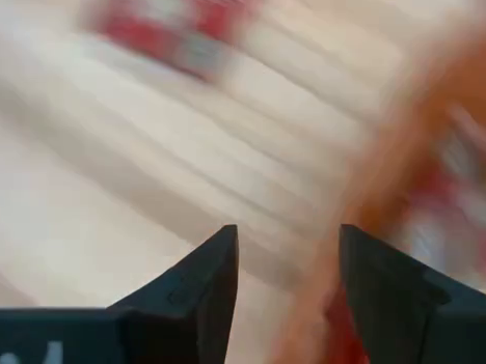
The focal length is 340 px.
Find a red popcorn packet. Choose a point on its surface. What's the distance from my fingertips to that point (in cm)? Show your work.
Where the fingertips would meet: pixel (292, 237), depth: about 10.9 cm
Red popcorn packet: pixel (173, 25), depth: about 26.4 cm
Ahead = object depth - fingertip depth = 26.4 - 10.9 = 15.5 cm
Right of the fingertips: about -7.8 cm
Down from the fingertips: about -14.0 cm
Total distance = sqrt(ahead^2 + right^2 + down^2) = sqrt(15.5^2 + (-7.8)^2 + (-14.0)^2) = 22.3 cm
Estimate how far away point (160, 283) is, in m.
0.067
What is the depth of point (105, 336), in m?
0.035
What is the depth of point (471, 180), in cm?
23.9
